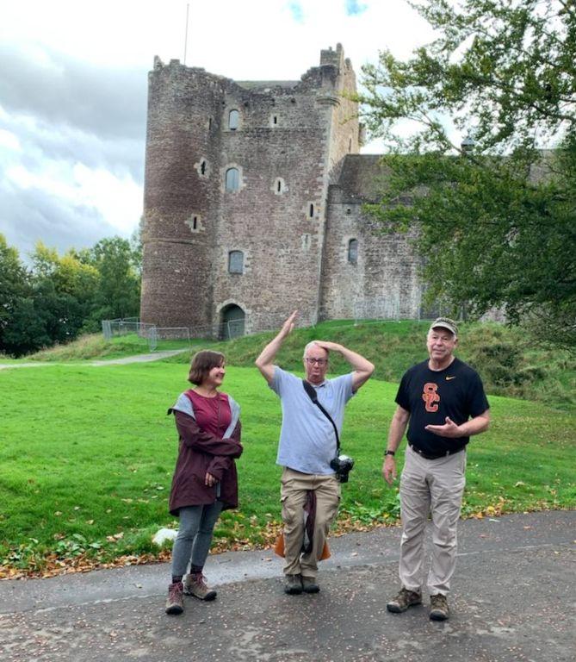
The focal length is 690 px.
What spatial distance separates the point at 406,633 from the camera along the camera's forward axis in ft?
16.9

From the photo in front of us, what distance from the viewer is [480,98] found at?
608 inches

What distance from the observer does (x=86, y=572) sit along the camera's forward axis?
6637 millimetres

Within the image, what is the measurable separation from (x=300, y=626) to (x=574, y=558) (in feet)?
11.4

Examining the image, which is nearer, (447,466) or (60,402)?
(447,466)

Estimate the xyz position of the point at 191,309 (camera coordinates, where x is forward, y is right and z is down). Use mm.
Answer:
(41531, -5809, -1271)

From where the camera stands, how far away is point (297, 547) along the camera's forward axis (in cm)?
597

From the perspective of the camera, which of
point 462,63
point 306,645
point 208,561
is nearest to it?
point 306,645

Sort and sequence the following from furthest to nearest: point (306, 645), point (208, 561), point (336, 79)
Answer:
point (336, 79)
point (208, 561)
point (306, 645)

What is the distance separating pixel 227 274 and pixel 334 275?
6619mm

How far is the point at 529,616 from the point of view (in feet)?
18.2

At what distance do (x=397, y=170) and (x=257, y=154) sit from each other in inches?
1077

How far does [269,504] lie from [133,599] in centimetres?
333

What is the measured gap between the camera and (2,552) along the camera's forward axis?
7023 mm

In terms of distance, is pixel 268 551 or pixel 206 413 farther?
pixel 268 551

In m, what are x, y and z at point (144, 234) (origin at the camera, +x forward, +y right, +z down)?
(41.75, -8.71, -5.81)

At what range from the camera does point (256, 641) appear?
16.4 feet

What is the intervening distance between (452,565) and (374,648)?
3.50 ft

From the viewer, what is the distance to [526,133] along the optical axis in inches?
610

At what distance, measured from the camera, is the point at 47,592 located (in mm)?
6051

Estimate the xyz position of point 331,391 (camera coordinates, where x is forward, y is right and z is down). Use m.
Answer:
(6.16, 0.39, 0.54)

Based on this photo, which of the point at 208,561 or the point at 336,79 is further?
the point at 336,79

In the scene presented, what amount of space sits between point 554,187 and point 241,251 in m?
29.4
